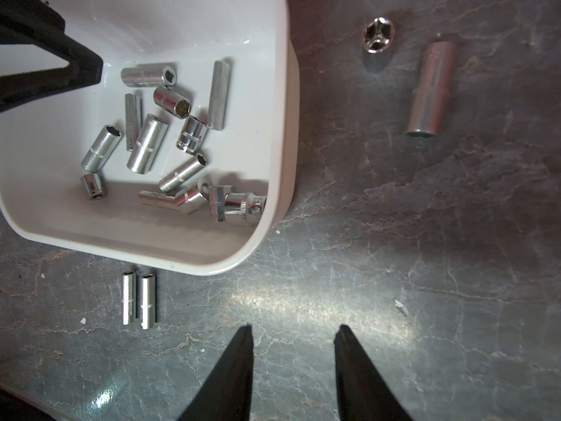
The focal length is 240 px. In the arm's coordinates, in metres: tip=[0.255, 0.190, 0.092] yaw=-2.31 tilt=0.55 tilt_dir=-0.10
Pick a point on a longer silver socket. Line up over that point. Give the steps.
Longer silver socket: at (148, 142)
Going straight down, the gripper lands at: (330, 277)
Gap right in the picture ≈ -0.160 m
Gap up in the picture ≈ 0.099 m
Picture right, in the arm's axes = (cos(yaw), sin(yaw)) = (cos(-2.31), sin(-2.31)) = (-0.674, -0.739)
Picture up, in the arm's axes = (-sin(yaw), cos(yaw)) = (0.739, -0.674)
Move = gap right × picture right + gap up × picture up = -0.160 × (-0.674, -0.739) + 0.099 × (0.739, -0.674) = (0.181, 0.052) m
Target = tip + move = (0.255, 0.190) + (0.181, 0.052) = (0.436, 0.242) m
Length of the move = √(0.181² + 0.052²) = 0.188 m
Lined up before moving (within 0.02 m)? 0.188 ≥ 0.02, so no
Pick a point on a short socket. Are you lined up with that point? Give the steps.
Short socket: at (169, 100)
Going straight down, the gripper lands at: (330, 277)
Gap right in the picture ≈ -0.128 m
Gap up in the picture ≈ 0.128 m
Picture right, in the arm's axes = (cos(yaw), sin(yaw)) = (cos(-2.31), sin(-2.31)) = (-0.674, -0.739)
Picture up, in the arm's axes = (-sin(yaw), cos(yaw)) = (0.739, -0.674)
Move = gap right × picture right + gap up × picture up = -0.128 × (-0.674, -0.739) + 0.128 × (0.739, -0.674) = (0.181, 0.008) m
Target = tip + move = (0.255, 0.190) + (0.181, 0.008) = (0.436, 0.198) m
Length of the move = √(0.181² + 0.008²) = 0.181 m
Lined up (within 0.02 m)? 0.181 ≥ 0.02, so no
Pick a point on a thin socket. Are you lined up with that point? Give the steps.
Thin socket: at (148, 75)
Going straight down, the gripper lands at: (330, 277)
Gap right in the picture ≈ -0.157 m
Gap up in the picture ≈ 0.153 m
Picture right, in the arm's axes = (cos(yaw), sin(yaw)) = (cos(-2.31), sin(-2.31)) = (-0.674, -0.739)
Picture up, in the arm's axes = (-sin(yaw), cos(yaw)) = (0.739, -0.674)
Move = gap right × picture right + gap up × picture up = -0.157 × (-0.674, -0.739) + 0.153 × (0.739, -0.674) = (0.219, 0.013) m
Target = tip + move = (0.255, 0.190) + (0.219, 0.013) = (0.474, 0.203) m
Length of the move = √(0.219² + 0.013²) = 0.219 m
Lined up (within 0.02 m)? 0.219 ≥ 0.02, so no
